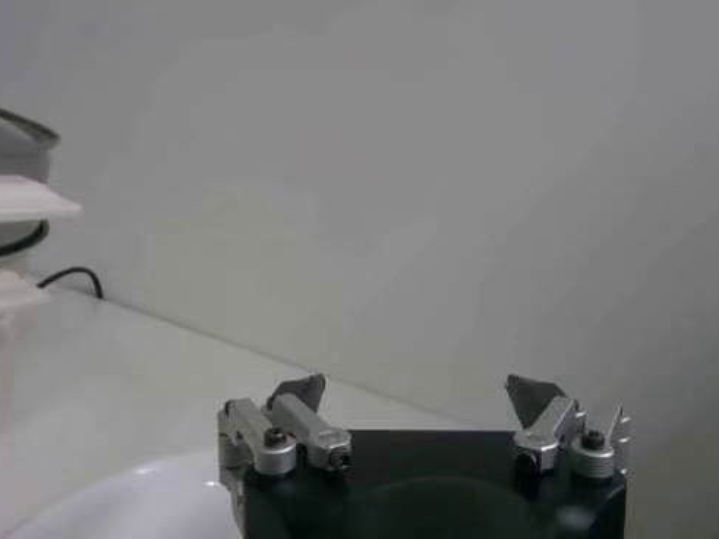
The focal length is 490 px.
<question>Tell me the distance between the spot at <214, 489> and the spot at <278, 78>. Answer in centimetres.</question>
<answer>43.5</answer>
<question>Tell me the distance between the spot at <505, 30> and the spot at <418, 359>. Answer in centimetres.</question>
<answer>38.0</answer>
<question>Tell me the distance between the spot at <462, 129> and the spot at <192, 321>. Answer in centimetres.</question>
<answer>40.8</answer>
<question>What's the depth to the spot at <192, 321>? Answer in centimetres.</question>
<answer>63.7</answer>
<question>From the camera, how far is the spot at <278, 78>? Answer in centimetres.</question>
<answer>56.8</answer>
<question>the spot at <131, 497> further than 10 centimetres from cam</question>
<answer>yes</answer>
